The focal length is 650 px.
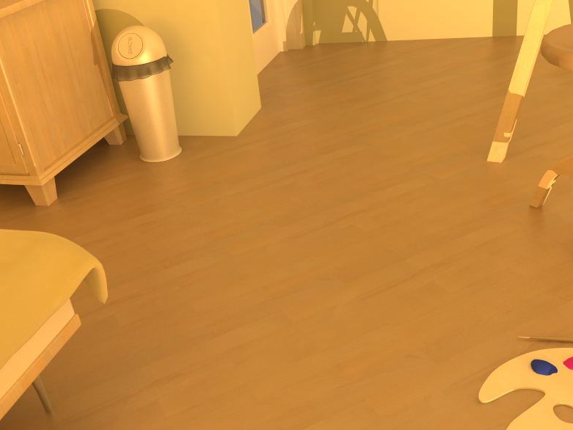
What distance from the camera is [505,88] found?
2.99 meters

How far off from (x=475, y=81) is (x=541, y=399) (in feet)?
6.68

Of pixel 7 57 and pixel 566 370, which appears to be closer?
pixel 566 370

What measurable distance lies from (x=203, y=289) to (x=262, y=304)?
7.8 inches

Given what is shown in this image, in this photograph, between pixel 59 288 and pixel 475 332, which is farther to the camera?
pixel 475 332

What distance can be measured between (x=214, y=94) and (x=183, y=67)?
174 millimetres

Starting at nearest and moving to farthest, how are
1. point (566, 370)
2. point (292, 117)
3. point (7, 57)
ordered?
point (566, 370) < point (7, 57) < point (292, 117)

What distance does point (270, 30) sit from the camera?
375 cm

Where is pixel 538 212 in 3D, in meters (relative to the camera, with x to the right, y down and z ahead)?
(0.77, -0.01, 2.04)

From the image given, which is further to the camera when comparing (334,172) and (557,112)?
(557,112)

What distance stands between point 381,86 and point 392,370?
77.6 inches

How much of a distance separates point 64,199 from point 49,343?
1197 millimetres

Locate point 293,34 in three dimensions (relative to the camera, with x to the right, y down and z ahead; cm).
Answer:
(4, -107, 390)

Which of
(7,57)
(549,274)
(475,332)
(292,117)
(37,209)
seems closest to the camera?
(475,332)

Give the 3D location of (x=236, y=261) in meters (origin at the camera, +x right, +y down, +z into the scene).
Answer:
(-0.15, 0.14, 1.97)

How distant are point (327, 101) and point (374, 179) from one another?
33.9 inches

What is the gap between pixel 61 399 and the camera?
1521 millimetres

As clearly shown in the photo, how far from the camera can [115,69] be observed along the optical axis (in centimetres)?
253

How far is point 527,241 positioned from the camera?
1907mm

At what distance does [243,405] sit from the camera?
145 centimetres

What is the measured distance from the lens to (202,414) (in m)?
1.44

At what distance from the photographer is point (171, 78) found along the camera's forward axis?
2802 mm

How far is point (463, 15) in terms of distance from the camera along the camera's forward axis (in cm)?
369
